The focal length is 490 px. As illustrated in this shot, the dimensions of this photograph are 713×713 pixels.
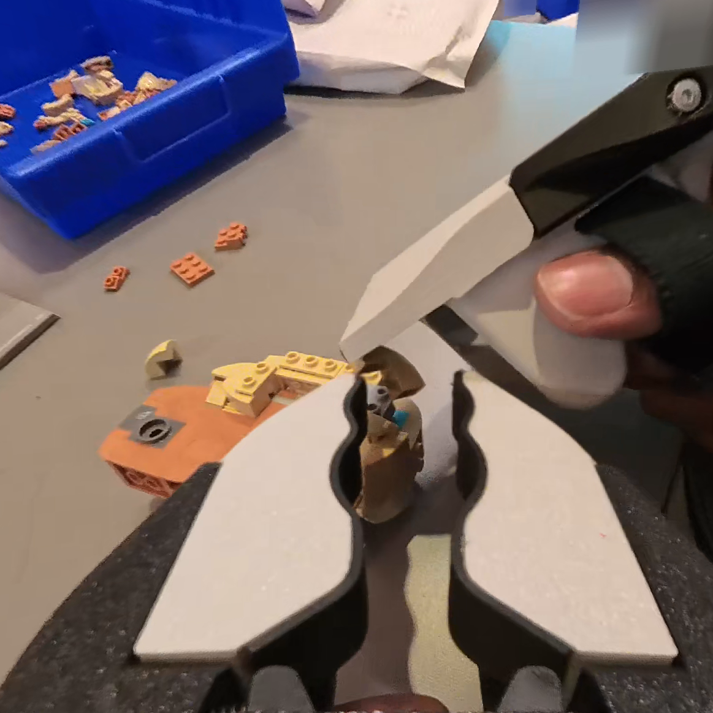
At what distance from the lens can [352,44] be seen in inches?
15.93

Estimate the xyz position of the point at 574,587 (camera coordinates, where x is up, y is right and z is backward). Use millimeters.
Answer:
(-33, 31, -63)

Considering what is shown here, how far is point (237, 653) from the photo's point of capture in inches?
2.34

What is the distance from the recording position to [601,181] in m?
0.109

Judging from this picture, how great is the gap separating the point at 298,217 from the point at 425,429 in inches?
6.99

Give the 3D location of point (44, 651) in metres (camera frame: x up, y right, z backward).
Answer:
(-0.037, -0.039, -0.062)

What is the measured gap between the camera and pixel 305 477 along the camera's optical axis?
89 millimetres

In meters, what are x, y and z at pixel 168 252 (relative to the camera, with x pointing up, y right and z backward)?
(0.058, -0.109, -0.323)

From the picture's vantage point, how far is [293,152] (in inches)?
14.93

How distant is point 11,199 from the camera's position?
1.315 feet

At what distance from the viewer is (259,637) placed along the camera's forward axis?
0.061 metres

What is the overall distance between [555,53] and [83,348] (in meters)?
0.407

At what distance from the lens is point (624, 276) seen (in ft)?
0.346

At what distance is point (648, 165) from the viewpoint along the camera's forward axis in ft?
0.359
